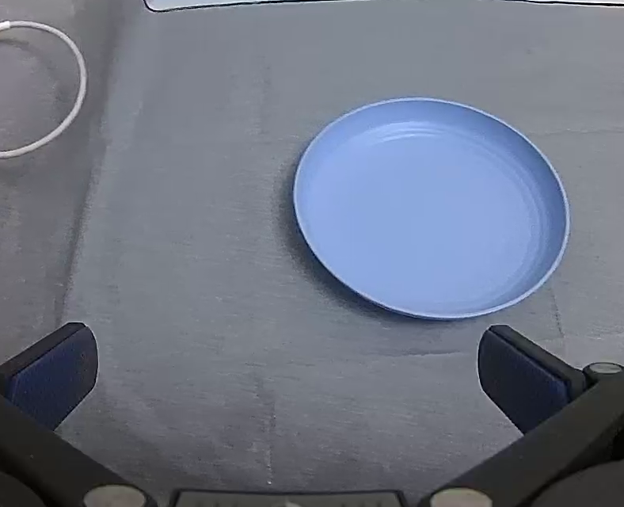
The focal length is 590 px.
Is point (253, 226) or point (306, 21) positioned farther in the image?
point (306, 21)

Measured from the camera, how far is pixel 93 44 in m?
0.42

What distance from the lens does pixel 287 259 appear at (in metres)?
0.40

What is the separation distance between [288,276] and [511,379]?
0.28m

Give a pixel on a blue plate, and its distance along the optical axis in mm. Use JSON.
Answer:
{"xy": [430, 210], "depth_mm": 421}

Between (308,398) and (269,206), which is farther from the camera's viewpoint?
(269,206)

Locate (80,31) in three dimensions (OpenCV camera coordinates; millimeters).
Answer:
(-175, -164, 396)

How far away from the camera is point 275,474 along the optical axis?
1.075ft

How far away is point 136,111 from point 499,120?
0.31m

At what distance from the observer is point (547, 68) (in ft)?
1.69

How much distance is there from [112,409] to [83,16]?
0.953 feet

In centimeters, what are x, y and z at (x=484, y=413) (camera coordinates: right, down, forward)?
(10.5, 10.0, 34.2)

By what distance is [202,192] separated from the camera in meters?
0.44

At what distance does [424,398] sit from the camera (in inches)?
13.73

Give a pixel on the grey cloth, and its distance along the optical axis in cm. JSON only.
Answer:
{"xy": [190, 276], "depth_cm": 39.7}

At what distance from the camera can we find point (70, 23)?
377 mm

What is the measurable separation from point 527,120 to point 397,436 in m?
0.30

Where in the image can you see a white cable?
(83, 78)

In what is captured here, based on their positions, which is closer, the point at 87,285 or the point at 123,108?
the point at 87,285

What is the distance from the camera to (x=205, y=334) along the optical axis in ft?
1.23
